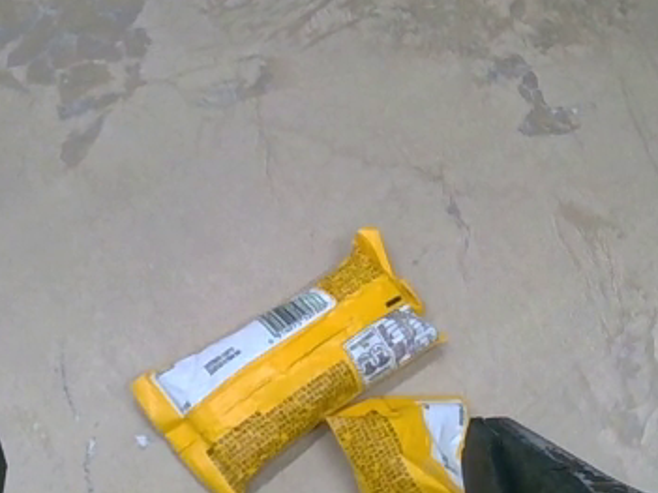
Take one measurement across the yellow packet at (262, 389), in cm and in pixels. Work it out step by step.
Real size ≈ 12.3 cm
Opposite edges: (174, 448), (412, 290)
Size in pixels = sqrt((412 - 174)^2 + (448 - 290)^2) = 286 px
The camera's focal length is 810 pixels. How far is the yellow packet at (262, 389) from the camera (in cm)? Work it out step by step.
Depth = focal length * real size / size in pixels = 810 * 12.3 / 286 = 34.8 cm
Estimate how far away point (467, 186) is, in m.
0.41
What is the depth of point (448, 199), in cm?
40.4
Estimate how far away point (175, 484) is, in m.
0.33
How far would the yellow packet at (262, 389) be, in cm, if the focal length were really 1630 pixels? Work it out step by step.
Depth = focal length * real size / size in pixels = 1630 * 12.3 / 286 = 70.1 cm
